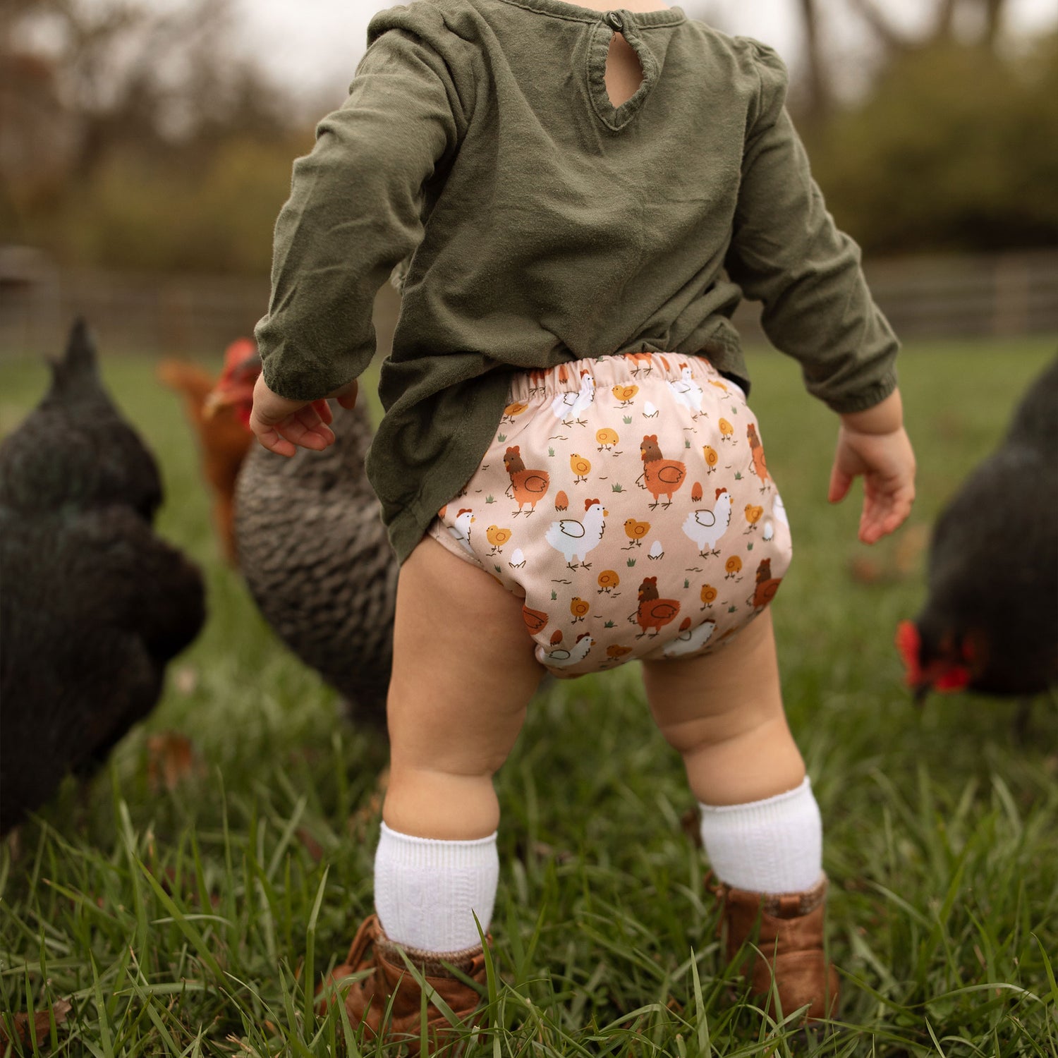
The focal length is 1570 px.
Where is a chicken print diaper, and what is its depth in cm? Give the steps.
Pixel: (626, 511)
Edge pixels: (471, 479), (788, 546)
Span in the image = sqrt((788 - 471)^2 + (546 - 479)^2) = 324 px
Actual span ≈ 18.5 cm
Distance = focal length * actual span / span in the image = 1570 * 18.5 / 324 = 89.6 cm
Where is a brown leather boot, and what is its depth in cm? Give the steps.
Pixel: (784, 947)
Edge pixels: (721, 884), (827, 1017)
Span in the image = sqrt((827 - 721)^2 + (1017 - 884)^2) = 170 px
Actual span ≈ 11.0 cm
Distance = focal length * actual span / span in the image = 1570 * 11.0 / 170 = 101.6 cm
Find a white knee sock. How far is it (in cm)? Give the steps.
Pixel: (434, 890)
Edge pixels: (374, 882), (495, 898)
Span in the image = sqrt((495 - 374)^2 + (898 - 882)^2) = 122 px
Actual span ≈ 7.4 cm
Distance = focal length * actual span / span in the image = 1570 * 7.4 / 122 = 95.2 cm
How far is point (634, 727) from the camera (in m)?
1.484
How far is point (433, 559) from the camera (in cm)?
91.2
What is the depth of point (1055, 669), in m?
1.451
